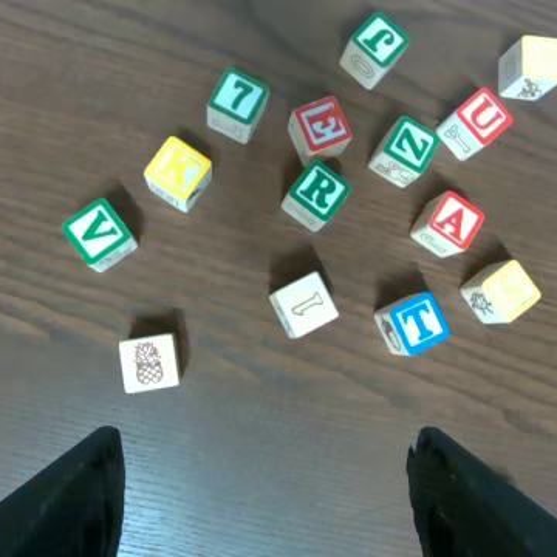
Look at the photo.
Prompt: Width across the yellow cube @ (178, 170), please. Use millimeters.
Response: approx. 34 mm

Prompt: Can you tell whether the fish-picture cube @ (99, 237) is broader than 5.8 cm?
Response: no

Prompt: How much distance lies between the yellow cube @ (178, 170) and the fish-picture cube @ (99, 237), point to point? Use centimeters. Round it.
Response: approx. 6 cm

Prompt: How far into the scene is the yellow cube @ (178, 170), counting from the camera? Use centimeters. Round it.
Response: approx. 30 cm

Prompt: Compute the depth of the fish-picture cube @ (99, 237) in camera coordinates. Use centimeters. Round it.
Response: approx. 29 cm

